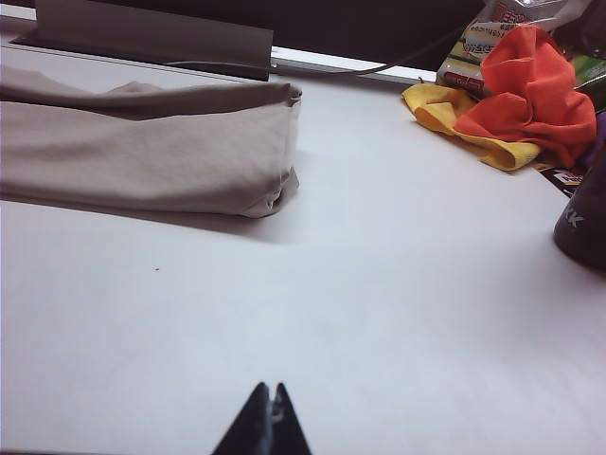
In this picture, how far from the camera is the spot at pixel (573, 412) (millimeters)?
~268 millimeters
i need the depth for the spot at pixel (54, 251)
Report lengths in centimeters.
~30.6 centimeters
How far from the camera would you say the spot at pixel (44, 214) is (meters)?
~0.338 meters
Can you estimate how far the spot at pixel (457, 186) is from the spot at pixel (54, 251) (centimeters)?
~40.7 centimeters
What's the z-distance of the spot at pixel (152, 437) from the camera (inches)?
~8.4 inches
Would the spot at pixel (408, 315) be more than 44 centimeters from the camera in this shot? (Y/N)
N
